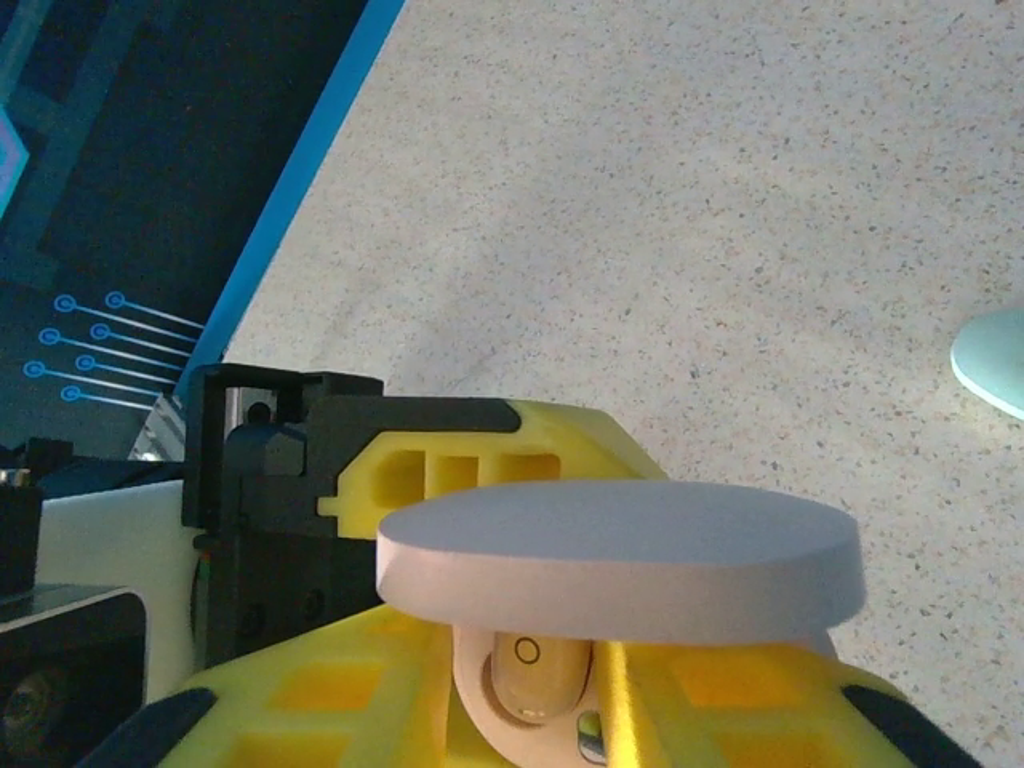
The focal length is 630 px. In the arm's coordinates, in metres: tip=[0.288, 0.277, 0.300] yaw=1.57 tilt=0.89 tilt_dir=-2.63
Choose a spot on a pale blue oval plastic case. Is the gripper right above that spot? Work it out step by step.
Pale blue oval plastic case: at (986, 356)
Where the gripper would land: (538, 621)
Error right in the image ≈ 0.096 m
Error up in the image ≈ 0.102 m
Image right, in the arm's axes = (cos(yaw), sin(yaw)) = (cos(1.57), sin(1.57)) = (0.001, 1.000)
Image up, in the arm's axes = (-sin(yaw), cos(yaw)) = (-1.000, 0.001)
Move = error right × image right + error up × image up = 0.096 × (0.001, 1.000) + 0.102 × (-1.000, 0.001) = (-0.102, 0.096) m
Goal = tip + move = (0.288, 0.277) + (-0.102, 0.096) = (0.186, 0.373) m
Length of the move = √((-0.102)² + 0.096²) = 0.140 m
Lined up (within 0.02 m)? 0.140 ≥ 0.02, so no
